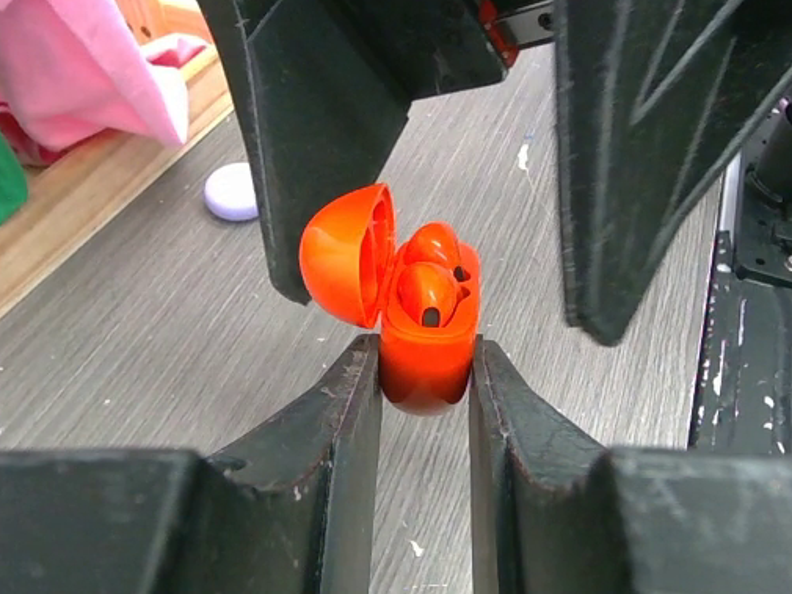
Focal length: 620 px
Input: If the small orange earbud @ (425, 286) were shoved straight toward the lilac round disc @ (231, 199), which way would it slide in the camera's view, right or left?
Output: left
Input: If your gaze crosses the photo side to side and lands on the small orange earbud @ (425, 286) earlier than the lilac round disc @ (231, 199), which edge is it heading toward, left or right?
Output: left
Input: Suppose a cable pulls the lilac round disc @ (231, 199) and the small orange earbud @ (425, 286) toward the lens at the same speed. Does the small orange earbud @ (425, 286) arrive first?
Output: yes
